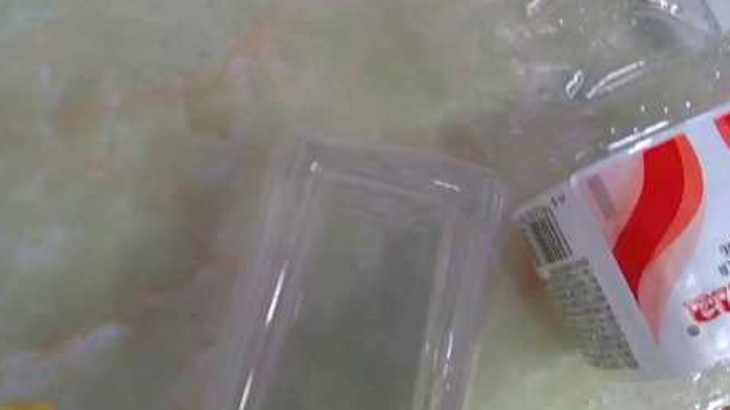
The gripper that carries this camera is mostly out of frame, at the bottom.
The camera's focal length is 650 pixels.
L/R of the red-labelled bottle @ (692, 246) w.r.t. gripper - Right.
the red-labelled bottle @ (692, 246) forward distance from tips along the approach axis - 4.7 centimeters.
